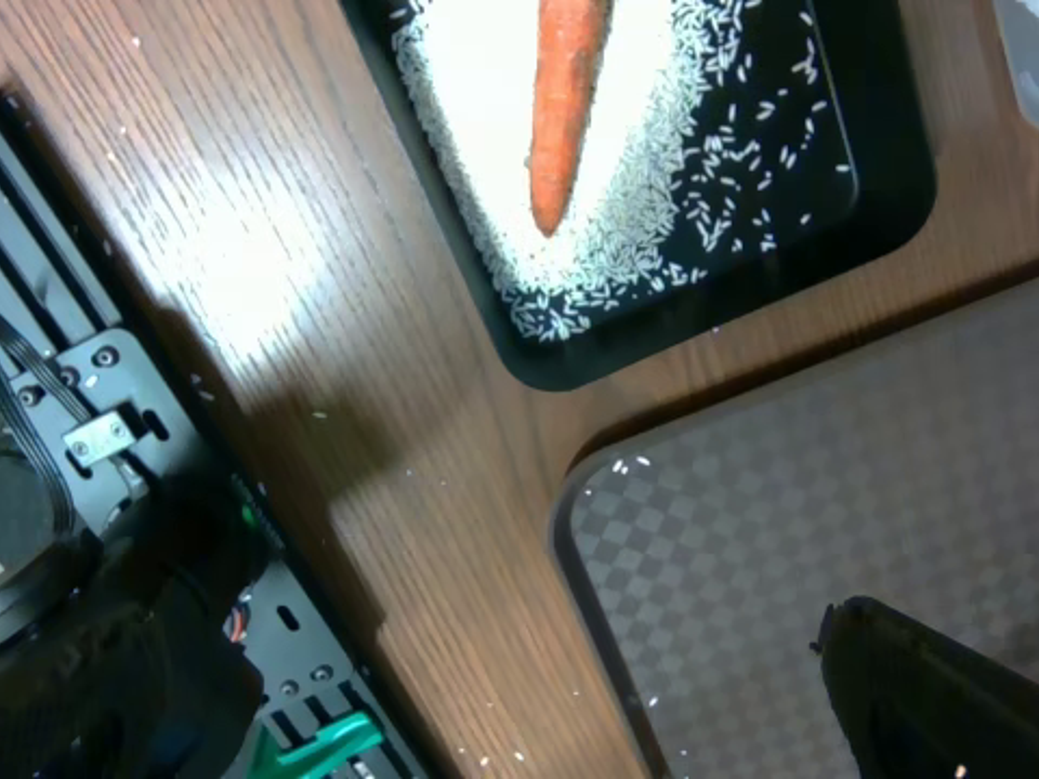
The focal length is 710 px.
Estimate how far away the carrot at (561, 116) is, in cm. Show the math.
Real span: about 2.2 cm
Edge pixels: (533, 115), (587, 118)
Apparent span = sqrt((587 - 533)^2 + (118 - 115)^2) = 54 px
Depth = focal length * real span / apparent span = 710 * 2.2 / 54 = 28.9 cm
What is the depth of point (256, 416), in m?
0.335
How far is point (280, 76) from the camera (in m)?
0.289
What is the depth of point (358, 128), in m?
0.297
